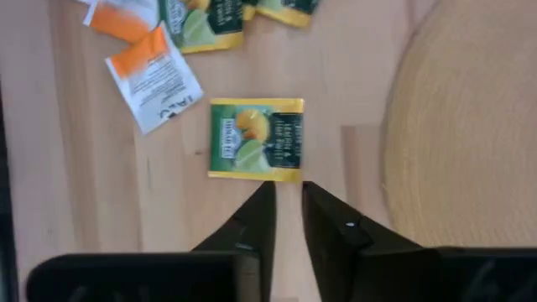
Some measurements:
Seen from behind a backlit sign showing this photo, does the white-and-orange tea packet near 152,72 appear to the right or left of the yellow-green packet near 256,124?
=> right
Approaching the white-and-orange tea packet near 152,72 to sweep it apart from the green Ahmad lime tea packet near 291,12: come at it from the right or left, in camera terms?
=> right
